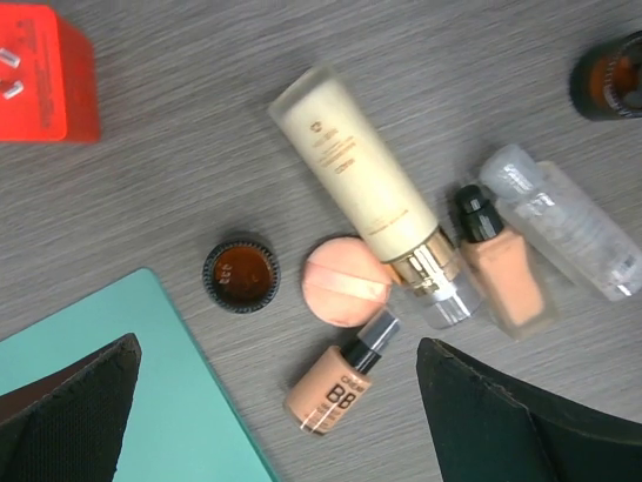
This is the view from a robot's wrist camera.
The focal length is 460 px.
Camera distance of the pink round compact? [centimetres]
29.5
Are my finger tips less than 10 centimetres off from the small amber jar at pixel x=619, y=79?
no
How much left-right adjustment before the fingers are lined up with the pink round compact? [centimetres] Count left as positive.
-3.8
